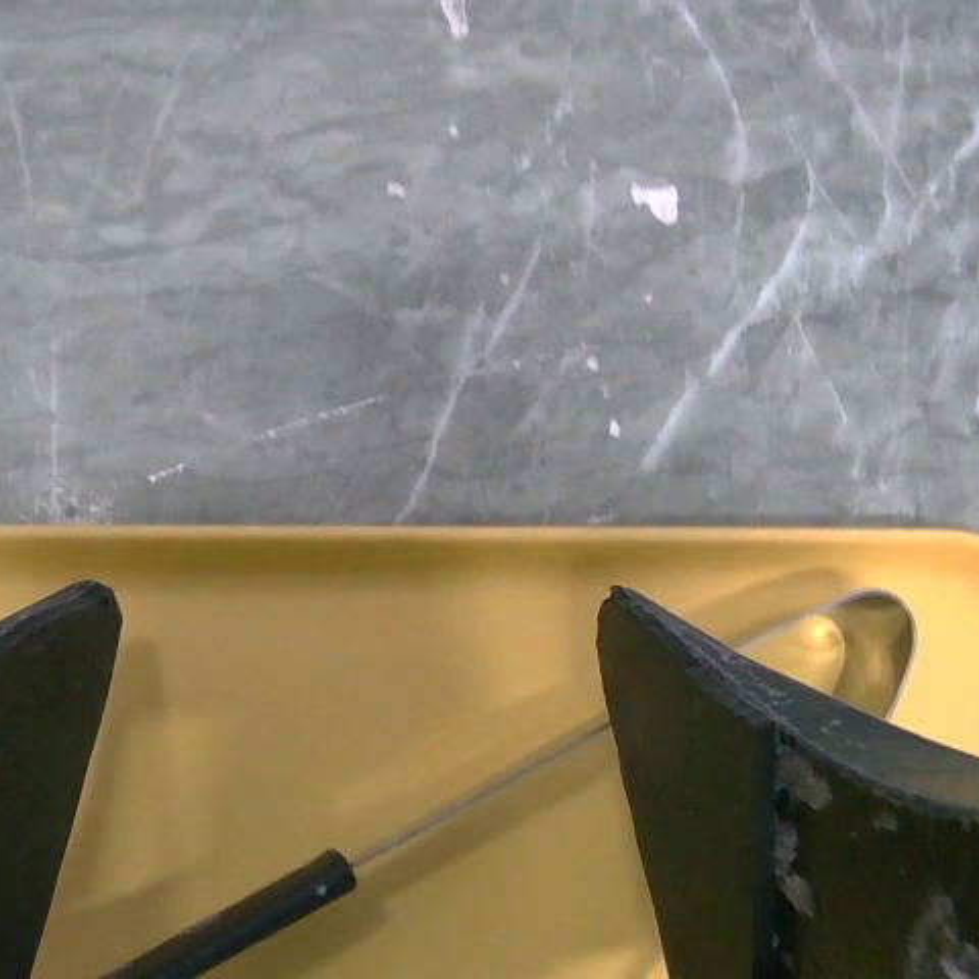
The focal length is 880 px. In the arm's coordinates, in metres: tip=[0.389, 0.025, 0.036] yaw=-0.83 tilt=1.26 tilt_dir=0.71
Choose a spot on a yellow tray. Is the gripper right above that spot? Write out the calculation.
Yellow tray: pixel (351, 663)
Going straight down, the gripper lands at: (347, 624)
Offset right in the image ≈ 0.001 m
Offset up in the image ≈ -0.008 m
Image right, in the arm's axes = (cos(yaw), sin(yaw)) = (cos(-0.83), sin(-0.83)) = (0.675, -0.738)
Image up, in the arm's axes = (-sin(yaw), cos(yaw)) = (0.738, 0.675)
Move = offset right × image right + offset up × image up = 0.001 × (0.675, -0.738) + (-0.008) × (0.738, 0.675) = (-0.005, -0.006) m
Target = tip + move = (0.389, 0.025) + (-0.005, -0.006) = (0.384, 0.019) m
Distance to move = √((-0.005)² + (-0.006)²) = 0.008 m
Lined up (within 0.02 m)? 0.008 < 0.02, so yes
